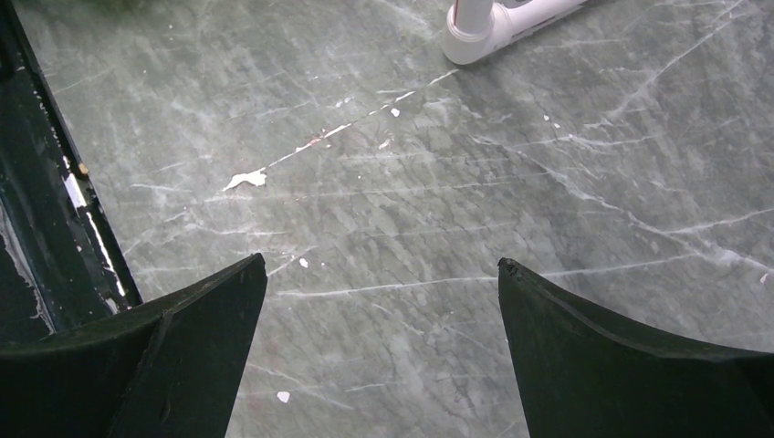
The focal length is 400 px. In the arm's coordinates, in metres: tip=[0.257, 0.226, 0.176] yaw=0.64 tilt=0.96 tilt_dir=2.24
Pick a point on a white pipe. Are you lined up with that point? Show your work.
White pipe: at (508, 25)
Where the gripper would land, going straight down: (398, 260)
Gap right in the picture: about 0.085 m
Gap up in the picture: about 0.172 m
Picture right, in the arm's axes = (cos(yaw), sin(yaw)) = (cos(0.64), sin(0.64)) = (0.802, 0.597)
Picture up, in the arm's axes = (-sin(yaw), cos(yaw)) = (-0.597, 0.802)
Move = gap right * picture right + gap up * picture up = 0.085 * (0.802, 0.597) + 0.172 * (-0.597, 0.802) = (-0.035, 0.189) m
Target = tip + move = (0.257, 0.226) + (-0.035, 0.189) = (0.222, 0.415) m
Distance to move = sqrt((-0.035)^2 + 0.189^2) = 0.192 m
Lined up (within 0.02 m)? 0.192 >= 0.02, so no
